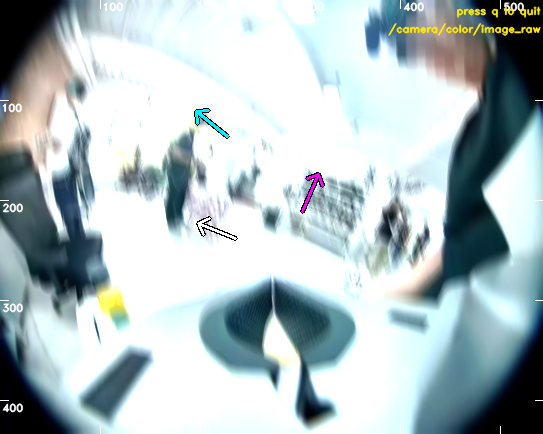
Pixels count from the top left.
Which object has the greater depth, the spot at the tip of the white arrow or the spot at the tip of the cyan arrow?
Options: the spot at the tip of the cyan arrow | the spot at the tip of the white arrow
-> the spot at the tip of the cyan arrow
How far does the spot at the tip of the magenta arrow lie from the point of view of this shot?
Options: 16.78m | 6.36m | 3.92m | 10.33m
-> 3.92m
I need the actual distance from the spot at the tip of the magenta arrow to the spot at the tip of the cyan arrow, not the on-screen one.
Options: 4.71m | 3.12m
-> 4.71m
